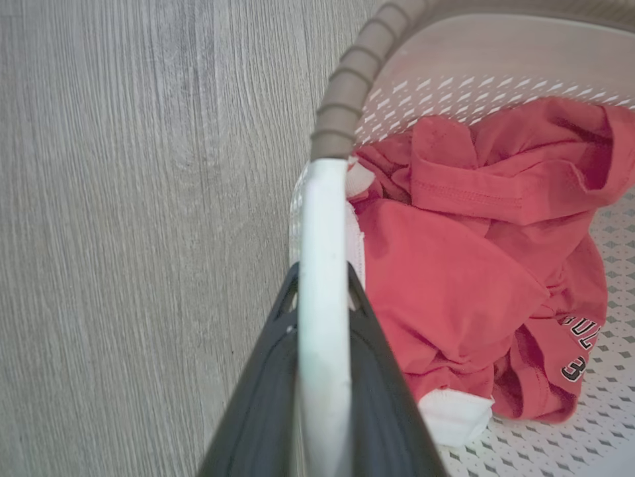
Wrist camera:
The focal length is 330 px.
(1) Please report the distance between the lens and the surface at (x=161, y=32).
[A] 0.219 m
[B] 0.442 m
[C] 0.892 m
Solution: [A] 0.219 m
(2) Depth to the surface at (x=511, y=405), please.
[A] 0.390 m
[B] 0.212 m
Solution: [B] 0.212 m
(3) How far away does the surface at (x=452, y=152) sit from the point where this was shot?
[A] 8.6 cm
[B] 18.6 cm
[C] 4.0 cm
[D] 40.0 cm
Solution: [B] 18.6 cm
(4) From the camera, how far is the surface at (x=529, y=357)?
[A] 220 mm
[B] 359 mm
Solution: [A] 220 mm
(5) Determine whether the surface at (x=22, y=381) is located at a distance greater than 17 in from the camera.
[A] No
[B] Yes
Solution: [A] No
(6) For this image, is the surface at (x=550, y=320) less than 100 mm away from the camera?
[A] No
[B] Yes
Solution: [A] No
